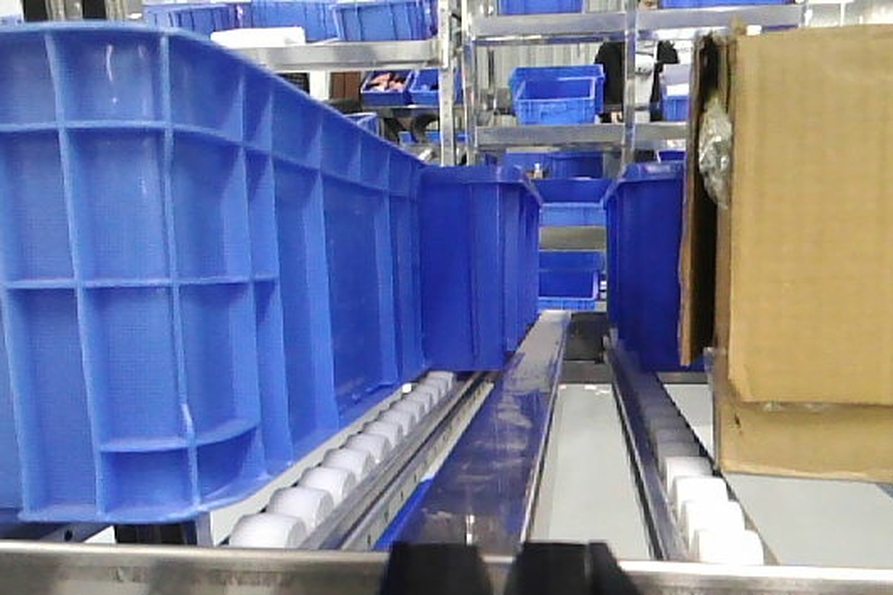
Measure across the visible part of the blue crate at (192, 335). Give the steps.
Physical size ≈ 15.9 cm
Edge pixels: (192, 36), (192, 516)
Apparent size = 516 - 36 = 480 px
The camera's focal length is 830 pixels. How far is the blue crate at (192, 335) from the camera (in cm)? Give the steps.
Distance = focal length × physical size / apparent size = 830 × 15.9 / 480 = 27.5 cm
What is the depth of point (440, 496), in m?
0.34
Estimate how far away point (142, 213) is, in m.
0.27
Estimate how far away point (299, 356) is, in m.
0.37
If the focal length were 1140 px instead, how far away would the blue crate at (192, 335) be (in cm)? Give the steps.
Distance = focal length × physical size / apparent size = 1140 × 15.9 / 480 = 37.8 cm
